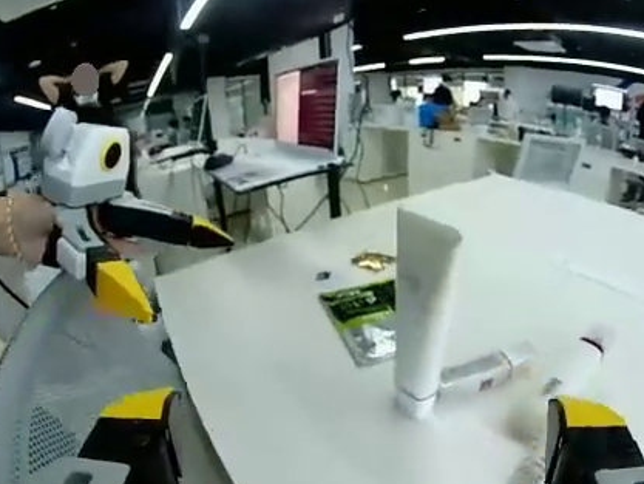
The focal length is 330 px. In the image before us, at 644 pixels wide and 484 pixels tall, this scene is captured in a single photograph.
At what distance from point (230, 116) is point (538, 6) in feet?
17.25

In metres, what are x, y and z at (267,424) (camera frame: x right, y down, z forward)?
(-0.054, 0.171, 0.271)

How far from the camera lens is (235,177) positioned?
73.2 centimetres

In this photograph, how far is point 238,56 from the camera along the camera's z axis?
3.019 ft

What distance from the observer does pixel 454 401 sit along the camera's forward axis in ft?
0.88

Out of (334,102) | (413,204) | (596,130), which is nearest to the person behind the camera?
(334,102)

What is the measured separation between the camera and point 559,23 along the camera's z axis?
310.1 centimetres

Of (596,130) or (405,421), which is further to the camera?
(596,130)

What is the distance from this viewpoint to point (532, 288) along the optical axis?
423 mm

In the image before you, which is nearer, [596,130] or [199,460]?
[199,460]

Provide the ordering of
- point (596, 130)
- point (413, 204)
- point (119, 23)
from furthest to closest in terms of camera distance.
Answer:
point (119, 23)
point (596, 130)
point (413, 204)

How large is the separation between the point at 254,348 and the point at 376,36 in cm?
612.9

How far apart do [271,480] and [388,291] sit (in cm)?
31.1

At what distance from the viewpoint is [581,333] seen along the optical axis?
1.023 ft

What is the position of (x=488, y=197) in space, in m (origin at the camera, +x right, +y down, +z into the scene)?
(0.480, -0.133, 0.852)

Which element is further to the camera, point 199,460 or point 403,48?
point 403,48

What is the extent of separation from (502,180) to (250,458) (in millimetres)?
1165

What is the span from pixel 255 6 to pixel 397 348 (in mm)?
963

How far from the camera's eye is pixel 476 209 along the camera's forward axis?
76.1 centimetres

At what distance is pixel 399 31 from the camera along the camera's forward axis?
16.042 ft

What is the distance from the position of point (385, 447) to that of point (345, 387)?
83 millimetres

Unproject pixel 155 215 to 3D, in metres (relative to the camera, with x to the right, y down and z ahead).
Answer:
(-0.163, -0.026, 0.288)

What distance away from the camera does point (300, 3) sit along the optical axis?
581 millimetres
